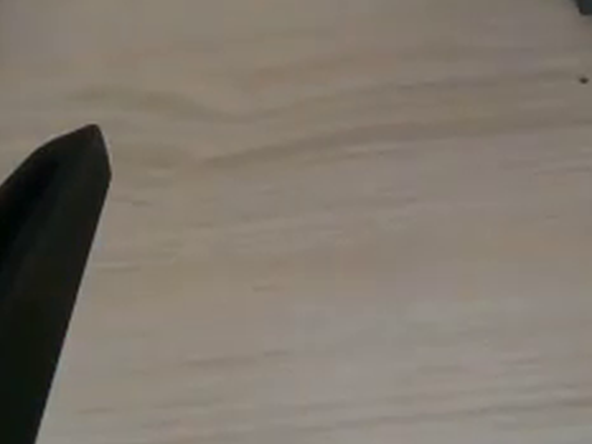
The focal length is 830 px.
<question>More than 200 mm between the camera and the point at (496, 201)? Reply YES or NO.</question>
<answer>YES</answer>
<question>What's the camera's distance to the point at (123, 257)?</question>
<answer>273 mm</answer>
<question>The point at (382, 1) or the point at (440, 168), farther from camera?</question>
<answer>the point at (382, 1)</answer>
<question>From this vantage point, how far off is the point at (113, 112)?</question>
<answer>306 mm</answer>
